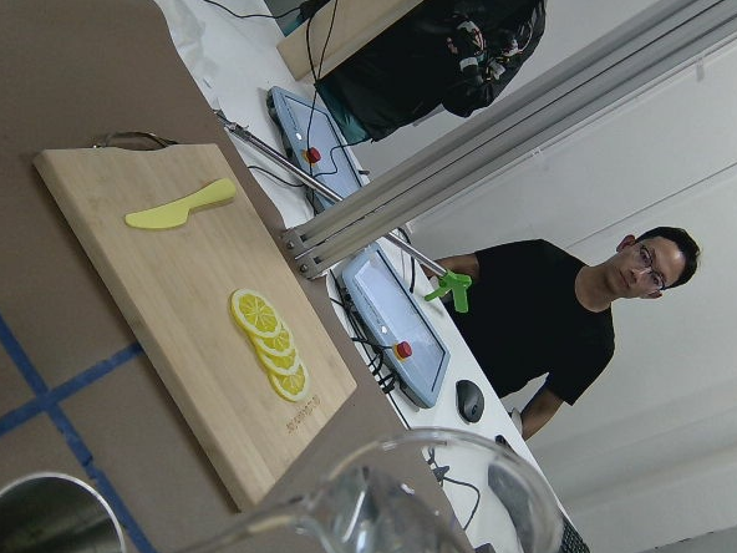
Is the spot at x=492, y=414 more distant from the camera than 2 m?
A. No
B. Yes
A
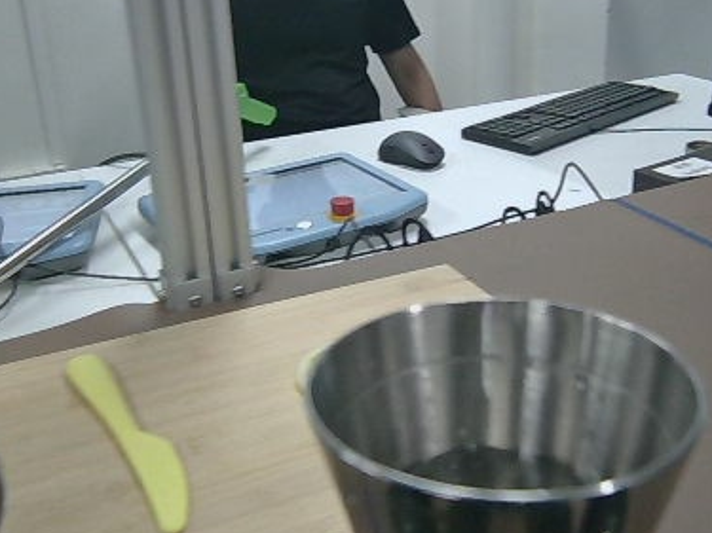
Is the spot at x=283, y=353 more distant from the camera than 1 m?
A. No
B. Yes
A
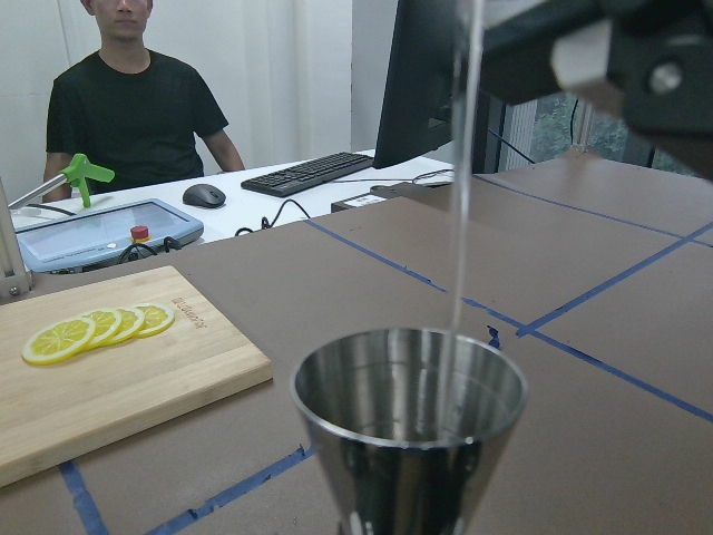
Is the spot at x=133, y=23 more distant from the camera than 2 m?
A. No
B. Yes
A
